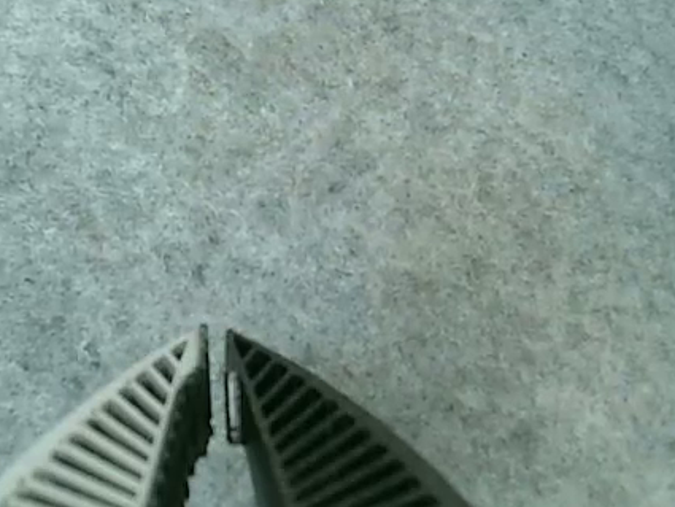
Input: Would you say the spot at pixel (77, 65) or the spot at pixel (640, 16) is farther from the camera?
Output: the spot at pixel (640, 16)
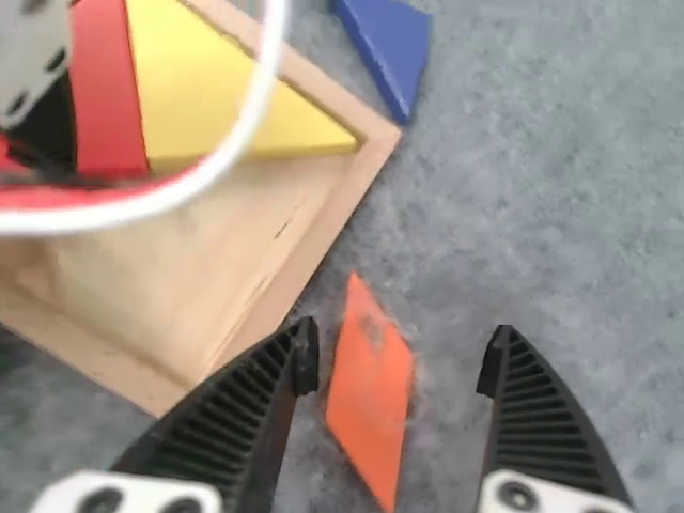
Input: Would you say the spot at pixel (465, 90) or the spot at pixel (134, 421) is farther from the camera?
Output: the spot at pixel (465, 90)
